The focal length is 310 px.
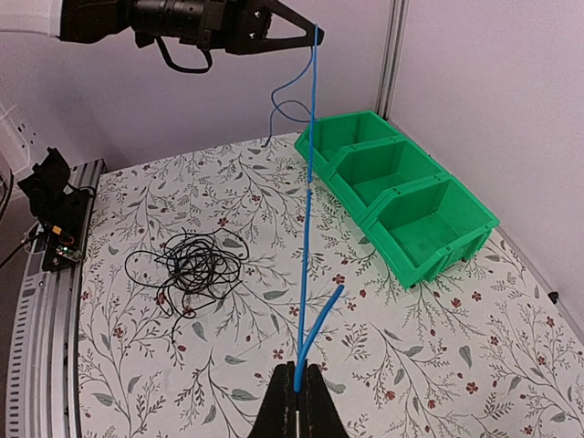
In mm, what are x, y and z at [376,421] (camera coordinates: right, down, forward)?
(92, 227, 286)

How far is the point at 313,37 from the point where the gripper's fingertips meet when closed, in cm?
27.1

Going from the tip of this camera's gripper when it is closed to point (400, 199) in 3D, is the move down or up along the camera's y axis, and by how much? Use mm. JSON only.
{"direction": "up", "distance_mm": 78}

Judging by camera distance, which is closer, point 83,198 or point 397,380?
point 397,380

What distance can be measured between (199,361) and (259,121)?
1.841 ft

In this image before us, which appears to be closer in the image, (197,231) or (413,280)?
(413,280)

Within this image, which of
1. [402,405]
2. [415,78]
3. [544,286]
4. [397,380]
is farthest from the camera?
[415,78]

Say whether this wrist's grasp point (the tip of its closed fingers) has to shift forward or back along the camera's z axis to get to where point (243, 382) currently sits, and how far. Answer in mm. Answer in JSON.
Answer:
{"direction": "forward", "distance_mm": 225}

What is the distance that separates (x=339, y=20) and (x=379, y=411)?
0.730m

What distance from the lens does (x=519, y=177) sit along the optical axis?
17.70 inches

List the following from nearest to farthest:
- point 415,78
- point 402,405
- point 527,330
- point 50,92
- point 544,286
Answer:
point 402,405 → point 527,330 → point 544,286 → point 50,92 → point 415,78

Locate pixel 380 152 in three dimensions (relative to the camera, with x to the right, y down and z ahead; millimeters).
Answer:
(155, -114, 533)

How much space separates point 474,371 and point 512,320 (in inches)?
4.36

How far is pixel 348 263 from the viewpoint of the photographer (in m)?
0.444

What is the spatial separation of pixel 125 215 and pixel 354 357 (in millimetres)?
442

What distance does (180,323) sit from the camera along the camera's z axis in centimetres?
36.9

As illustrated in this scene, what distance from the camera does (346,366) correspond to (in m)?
0.335

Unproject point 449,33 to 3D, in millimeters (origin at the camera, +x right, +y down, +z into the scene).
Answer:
(318, -374, 503)

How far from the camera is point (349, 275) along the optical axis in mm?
428

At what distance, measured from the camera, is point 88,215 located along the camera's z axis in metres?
0.502

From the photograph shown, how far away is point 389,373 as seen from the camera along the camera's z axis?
1.069 ft

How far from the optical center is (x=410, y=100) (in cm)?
69.4

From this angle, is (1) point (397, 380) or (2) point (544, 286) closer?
(1) point (397, 380)

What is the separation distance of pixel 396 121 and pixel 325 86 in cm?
21.7

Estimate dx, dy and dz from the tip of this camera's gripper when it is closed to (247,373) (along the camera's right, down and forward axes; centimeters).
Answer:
(-5.4, 13.0, 23.4)

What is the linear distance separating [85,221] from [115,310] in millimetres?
218

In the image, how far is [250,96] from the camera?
670mm
